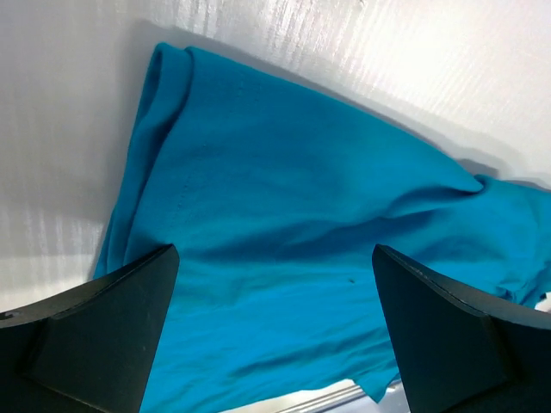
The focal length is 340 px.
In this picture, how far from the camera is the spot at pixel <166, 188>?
About 12.2 cm from the camera.
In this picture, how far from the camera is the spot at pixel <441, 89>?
About 15.0 cm from the camera.
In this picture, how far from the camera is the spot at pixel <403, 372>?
About 11.5 cm from the camera.
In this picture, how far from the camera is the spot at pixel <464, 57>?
About 14.1 cm from the camera.
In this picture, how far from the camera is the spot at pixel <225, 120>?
About 11.3 cm from the camera.
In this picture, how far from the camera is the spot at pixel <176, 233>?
About 13.6 cm from the camera.
